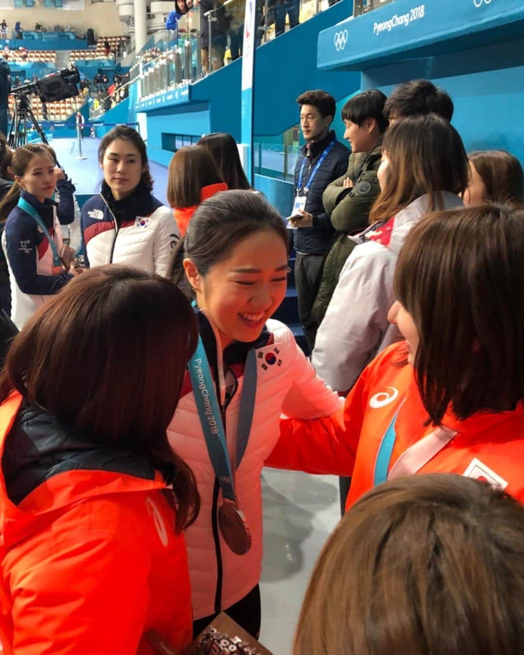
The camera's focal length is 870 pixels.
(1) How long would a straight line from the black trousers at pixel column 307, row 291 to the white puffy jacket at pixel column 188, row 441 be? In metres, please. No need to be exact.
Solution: Roughly 2.0 meters.
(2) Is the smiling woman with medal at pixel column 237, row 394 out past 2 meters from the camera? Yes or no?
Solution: No.
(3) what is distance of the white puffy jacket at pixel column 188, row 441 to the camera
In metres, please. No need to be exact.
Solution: Roughly 1.5 meters.
